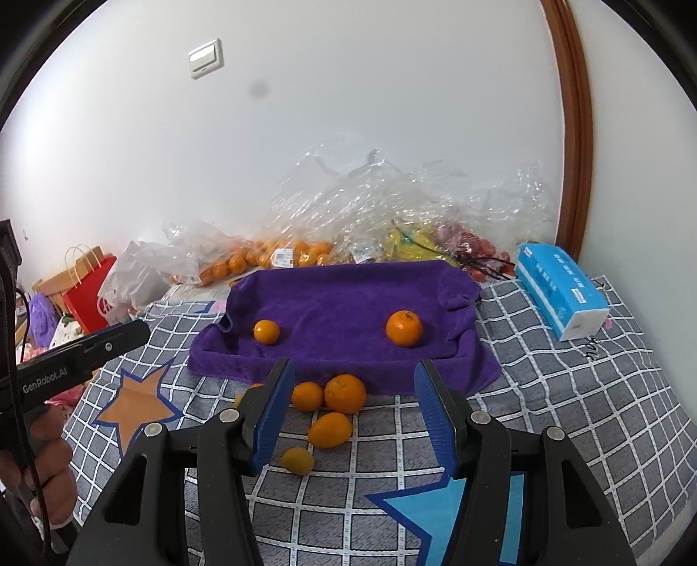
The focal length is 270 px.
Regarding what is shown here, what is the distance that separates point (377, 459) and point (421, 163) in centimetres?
50.7

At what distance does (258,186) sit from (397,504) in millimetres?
601

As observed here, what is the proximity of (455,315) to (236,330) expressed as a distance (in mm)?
298

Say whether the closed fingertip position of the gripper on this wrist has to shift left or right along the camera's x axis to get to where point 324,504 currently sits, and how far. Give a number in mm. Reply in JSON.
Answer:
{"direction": "left", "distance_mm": 25}

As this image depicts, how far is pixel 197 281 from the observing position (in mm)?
494

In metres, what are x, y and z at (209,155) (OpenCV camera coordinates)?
(-0.330, -0.323, 0.488)

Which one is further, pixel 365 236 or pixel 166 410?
pixel 365 236

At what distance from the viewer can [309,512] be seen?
0.168 metres

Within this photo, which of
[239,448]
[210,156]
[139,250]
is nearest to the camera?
[239,448]

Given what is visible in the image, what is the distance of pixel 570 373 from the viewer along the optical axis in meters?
0.224

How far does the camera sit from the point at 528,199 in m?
0.400

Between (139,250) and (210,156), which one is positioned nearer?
(139,250)

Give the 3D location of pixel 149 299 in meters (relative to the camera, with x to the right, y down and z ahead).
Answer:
(-0.549, 0.008, 0.569)

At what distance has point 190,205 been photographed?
0.559 meters

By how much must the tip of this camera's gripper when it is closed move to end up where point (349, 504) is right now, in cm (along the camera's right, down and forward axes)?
(-0.5, 13.5, 4.4)

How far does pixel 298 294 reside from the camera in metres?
0.440

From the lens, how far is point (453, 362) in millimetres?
249

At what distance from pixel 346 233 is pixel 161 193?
1.711 ft

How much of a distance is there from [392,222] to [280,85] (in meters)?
0.367

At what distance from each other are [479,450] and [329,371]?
22.2cm

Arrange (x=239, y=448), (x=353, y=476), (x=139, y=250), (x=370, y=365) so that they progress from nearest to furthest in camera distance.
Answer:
(x=239, y=448)
(x=353, y=476)
(x=370, y=365)
(x=139, y=250)

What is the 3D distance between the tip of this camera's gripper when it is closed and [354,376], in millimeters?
146

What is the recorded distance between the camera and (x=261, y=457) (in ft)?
0.217

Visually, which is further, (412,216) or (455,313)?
(412,216)

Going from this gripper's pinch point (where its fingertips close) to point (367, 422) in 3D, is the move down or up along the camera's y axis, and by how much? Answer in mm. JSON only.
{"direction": "down", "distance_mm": 87}

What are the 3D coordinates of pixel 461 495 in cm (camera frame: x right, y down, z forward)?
(9.0, 16.6, 16.5)

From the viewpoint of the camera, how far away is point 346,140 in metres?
0.467
